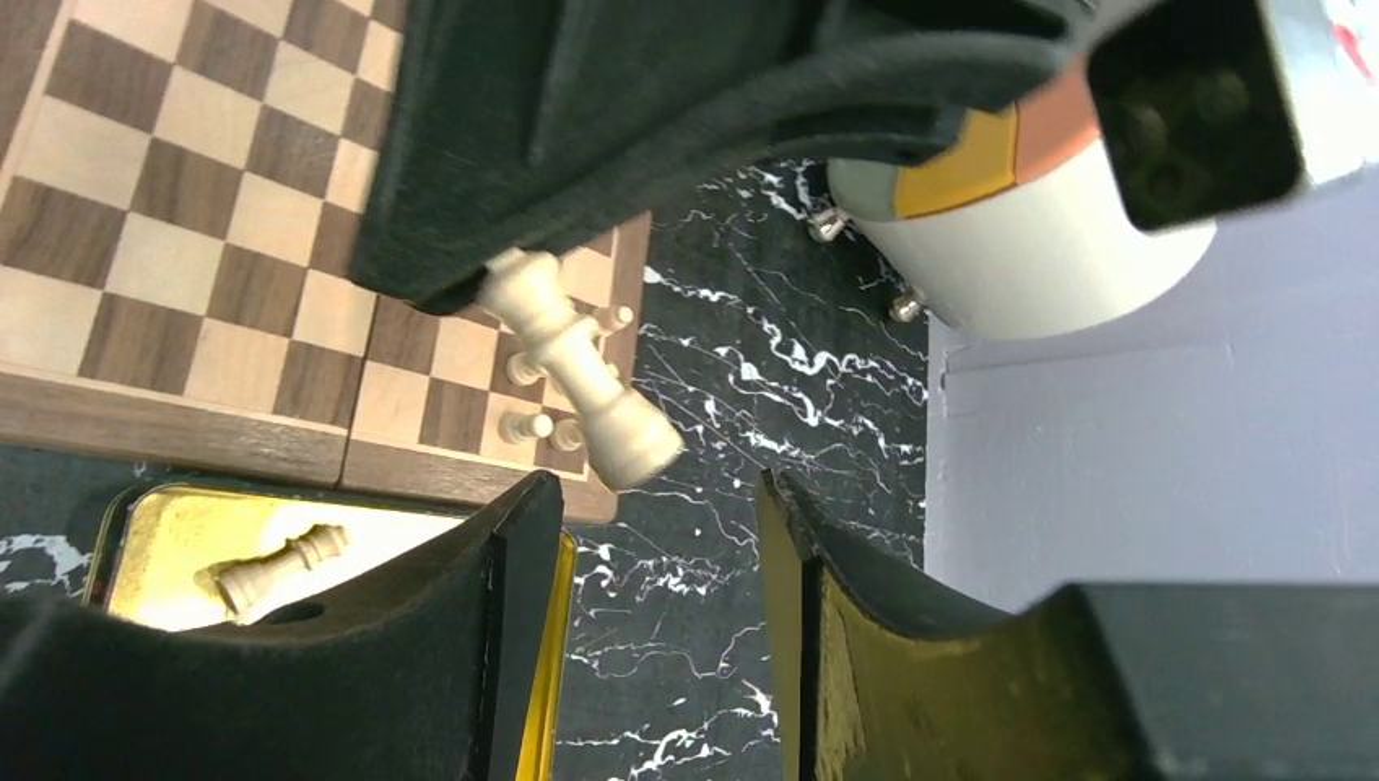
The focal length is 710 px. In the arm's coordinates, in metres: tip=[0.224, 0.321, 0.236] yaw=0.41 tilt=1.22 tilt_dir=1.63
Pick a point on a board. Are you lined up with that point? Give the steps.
Board: at (199, 349)
Spot straight below the gripper: (362, 514)
Offset right in the picture ≈ -0.058 m
Offset up in the picture ≈ 0.059 m
Picture right, in the arm's axes = (cos(yaw), sin(yaw)) = (cos(0.41), sin(0.41)) = (0.917, 0.399)
Picture up, in the arm's axes = (-sin(yaw), cos(yaw)) = (-0.399, 0.917)
Move = offset right × picture right + offset up × picture up = -0.058 × (0.917, 0.399) + 0.059 × (-0.399, 0.917) = (-0.077, 0.031) m
New position = tip + move = (0.224, 0.321) + (-0.077, 0.031) = (0.147, 0.352) m
Length of the move = √((-0.077)² + 0.031²) = 0.083 m
Lined up (within 0.02 m)? 0.083 ≥ 0.02, so no
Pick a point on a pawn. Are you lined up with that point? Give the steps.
Pawn: at (524, 427)
Spot straight below the gripper: (362, 514)
Offset right in the picture ≈ 0.069 m
Offset up in the picture ≈ 0.042 m
Picture right, in the arm's axes = (cos(yaw), sin(yaw)) = (cos(0.41), sin(0.41)) = (0.917, 0.399)
Picture up, in the arm's axes = (-sin(yaw), cos(yaw)) = (-0.399, 0.917)
Move = offset right × picture right + offset up × picture up = 0.069 × (0.917, 0.399) + 0.042 × (-0.399, 0.917) = (0.047, 0.066) m
New position = tip + move = (0.224, 0.321) + (0.047, 0.066) = (0.271, 0.387) m
Length of the move = √(0.047² + 0.066²) = 0.081 m
Lined up (within 0.02 m)? 0.081 ≥ 0.02, so no
